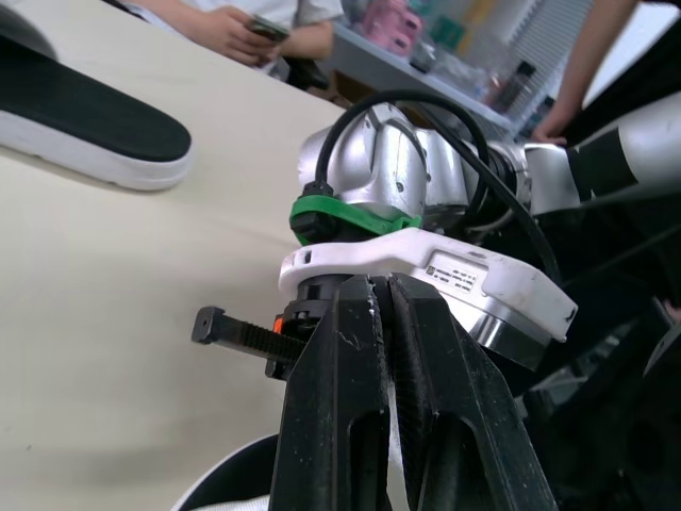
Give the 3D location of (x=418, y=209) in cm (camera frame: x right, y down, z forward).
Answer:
(3.6, -2.2, 19.2)

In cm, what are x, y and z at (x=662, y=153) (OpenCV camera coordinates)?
(21.1, -6.8, 27.1)

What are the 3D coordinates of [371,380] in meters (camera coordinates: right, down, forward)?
(0.005, 0.018, 0.062)

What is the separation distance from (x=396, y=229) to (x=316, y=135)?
2.96 inches

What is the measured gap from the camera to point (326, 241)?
0.586ft

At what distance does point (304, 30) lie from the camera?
934 millimetres

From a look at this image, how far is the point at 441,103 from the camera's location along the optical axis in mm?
203

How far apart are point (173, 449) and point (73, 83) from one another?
0.264 meters

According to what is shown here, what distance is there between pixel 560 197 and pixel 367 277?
0.274 meters

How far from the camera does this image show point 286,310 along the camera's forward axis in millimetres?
171

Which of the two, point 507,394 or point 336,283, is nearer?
point 507,394

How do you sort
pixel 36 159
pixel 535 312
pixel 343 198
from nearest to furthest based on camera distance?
pixel 535 312 → pixel 343 198 → pixel 36 159

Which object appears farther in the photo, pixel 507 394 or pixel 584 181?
pixel 584 181

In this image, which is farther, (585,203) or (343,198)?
(585,203)

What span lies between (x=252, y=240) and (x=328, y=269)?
134mm

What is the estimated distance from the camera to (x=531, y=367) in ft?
0.435

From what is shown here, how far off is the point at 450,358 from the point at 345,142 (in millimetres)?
147

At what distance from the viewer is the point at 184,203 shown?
0.927 feet

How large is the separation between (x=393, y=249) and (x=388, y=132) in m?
0.076

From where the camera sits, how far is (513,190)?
0.991 ft

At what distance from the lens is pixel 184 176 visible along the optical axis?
30.1cm

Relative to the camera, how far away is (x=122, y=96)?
307 mm

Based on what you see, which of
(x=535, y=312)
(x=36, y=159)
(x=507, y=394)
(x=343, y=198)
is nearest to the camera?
(x=507, y=394)
